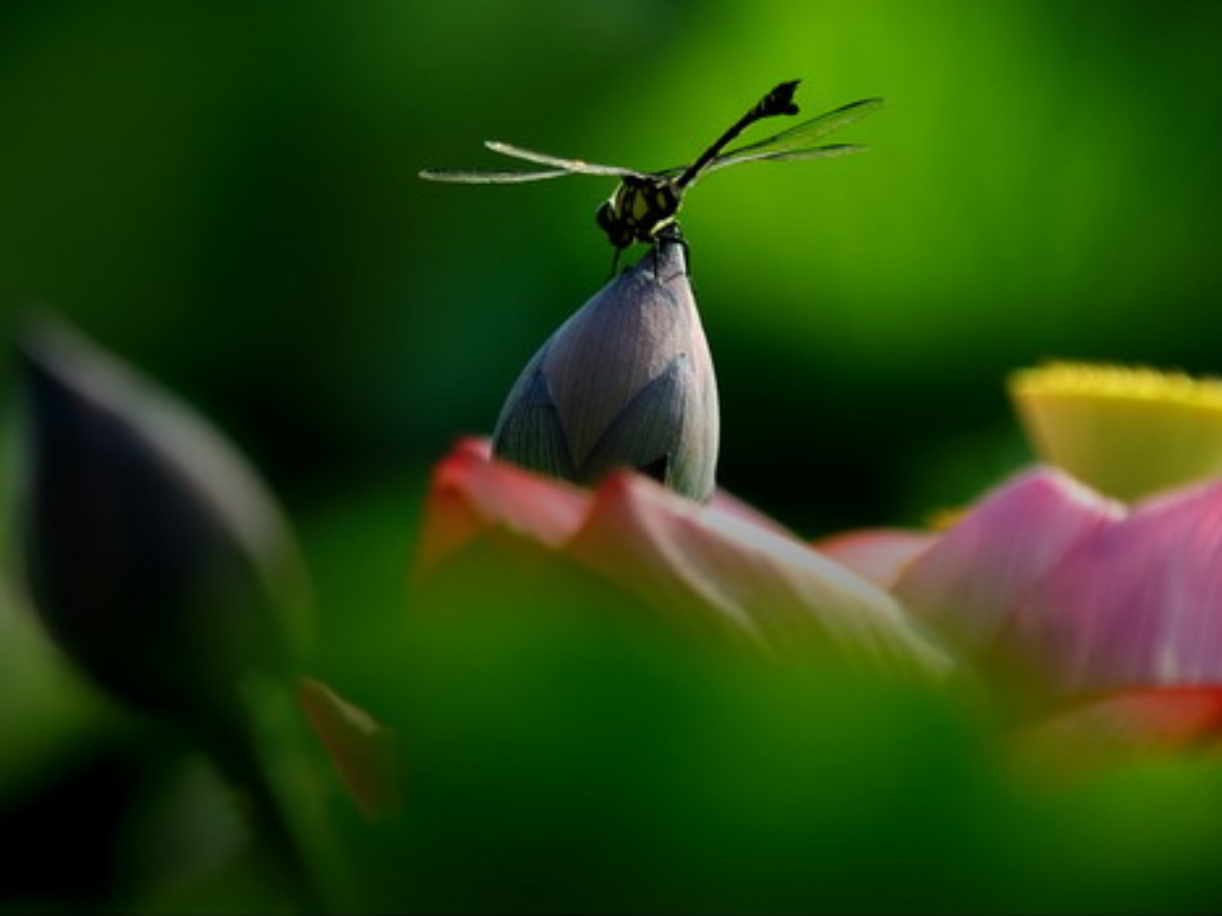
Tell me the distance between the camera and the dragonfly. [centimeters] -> 61.8 centimetres.
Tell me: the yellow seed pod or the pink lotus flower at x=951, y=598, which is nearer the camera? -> The pink lotus flower.
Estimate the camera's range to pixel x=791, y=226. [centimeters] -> 101.3 centimetres.
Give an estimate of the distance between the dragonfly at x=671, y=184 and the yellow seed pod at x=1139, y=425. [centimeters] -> 12.9 centimetres.
